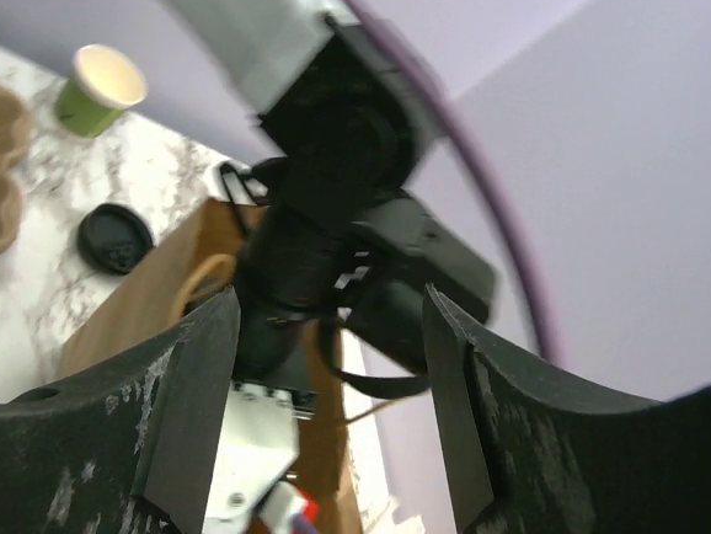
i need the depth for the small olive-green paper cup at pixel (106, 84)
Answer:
Around 0.602 meters.
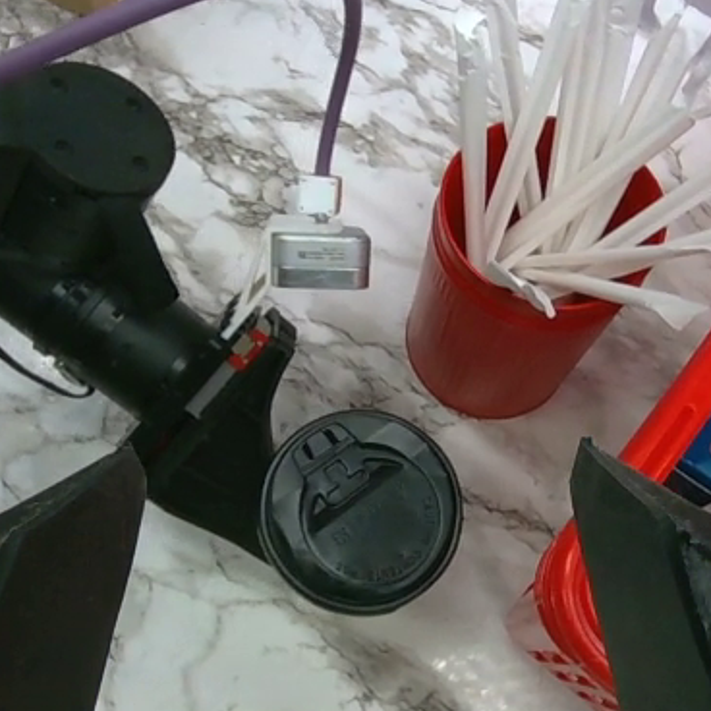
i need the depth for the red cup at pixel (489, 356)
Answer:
Around 0.384 meters.
